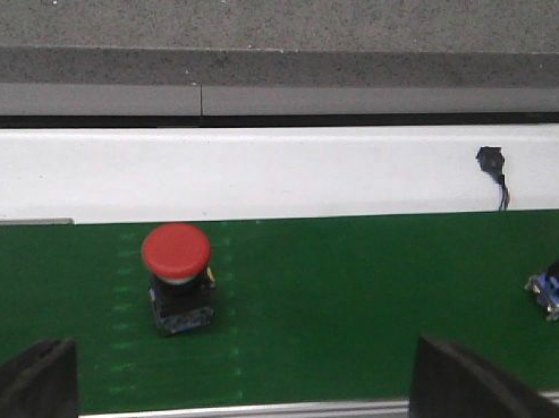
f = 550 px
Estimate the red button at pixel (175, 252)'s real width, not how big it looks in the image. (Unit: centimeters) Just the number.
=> 3.8
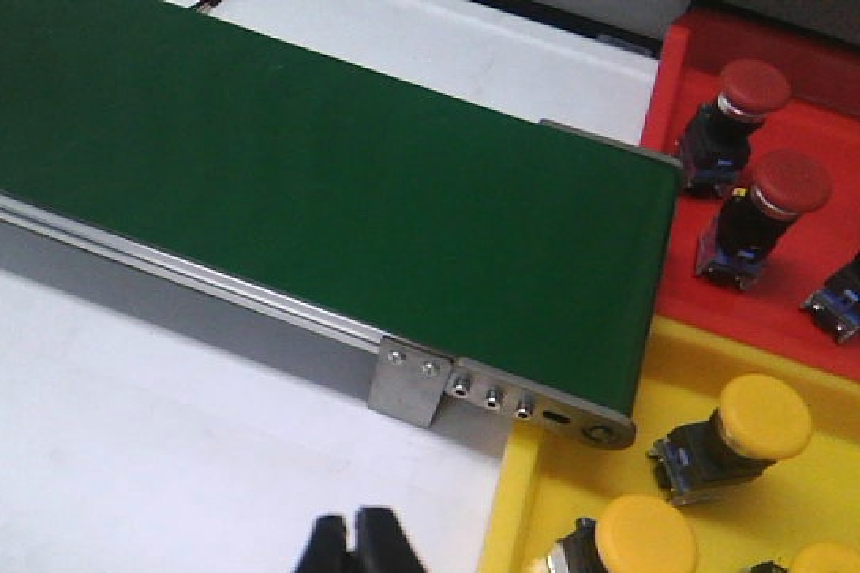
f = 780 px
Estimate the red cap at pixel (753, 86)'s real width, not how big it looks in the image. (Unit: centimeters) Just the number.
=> 3.6
